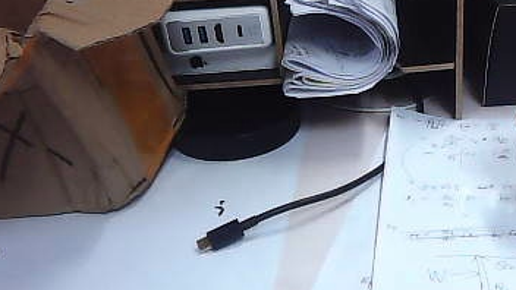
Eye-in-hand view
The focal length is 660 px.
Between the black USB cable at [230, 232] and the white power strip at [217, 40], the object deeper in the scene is the white power strip.
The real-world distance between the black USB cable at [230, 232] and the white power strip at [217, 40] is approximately 15.7 cm.
